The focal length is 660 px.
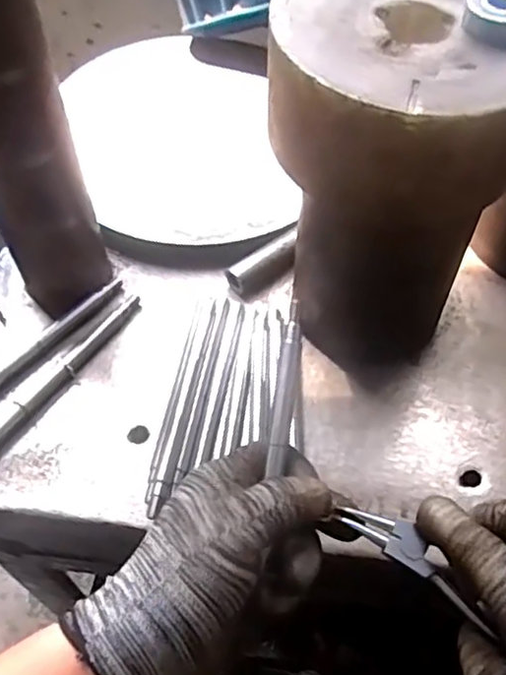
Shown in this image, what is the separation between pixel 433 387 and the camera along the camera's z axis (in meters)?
0.469

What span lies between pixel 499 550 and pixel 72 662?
0.640 ft

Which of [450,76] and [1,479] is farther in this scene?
[1,479]

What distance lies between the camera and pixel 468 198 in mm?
345

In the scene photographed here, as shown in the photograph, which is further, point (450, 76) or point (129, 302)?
point (129, 302)

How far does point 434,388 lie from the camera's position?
0.469 metres

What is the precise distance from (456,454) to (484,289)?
0.151 metres

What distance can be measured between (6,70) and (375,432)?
1.003ft

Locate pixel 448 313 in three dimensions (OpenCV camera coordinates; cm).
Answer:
(15.2, -1.8, 50.7)

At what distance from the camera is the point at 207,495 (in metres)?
0.321

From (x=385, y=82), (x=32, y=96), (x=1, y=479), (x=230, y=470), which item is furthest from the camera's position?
(x=1, y=479)

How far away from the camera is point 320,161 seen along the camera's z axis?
34.2cm

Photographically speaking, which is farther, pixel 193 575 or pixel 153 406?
pixel 153 406

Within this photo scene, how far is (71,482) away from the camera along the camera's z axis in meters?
0.432

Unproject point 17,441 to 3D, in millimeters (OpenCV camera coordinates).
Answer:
(-155, 70, 446)

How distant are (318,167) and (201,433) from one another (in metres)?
0.189

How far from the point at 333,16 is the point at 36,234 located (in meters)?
0.236

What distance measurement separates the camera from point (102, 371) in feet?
1.571

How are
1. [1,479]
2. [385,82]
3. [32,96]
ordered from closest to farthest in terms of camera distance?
1. [385,82]
2. [32,96]
3. [1,479]

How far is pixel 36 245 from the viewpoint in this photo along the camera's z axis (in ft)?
1.525

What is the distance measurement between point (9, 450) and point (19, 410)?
27mm

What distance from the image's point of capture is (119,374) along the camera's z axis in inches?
18.81

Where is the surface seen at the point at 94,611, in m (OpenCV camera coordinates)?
(-0.071, 0.124, 0.295)
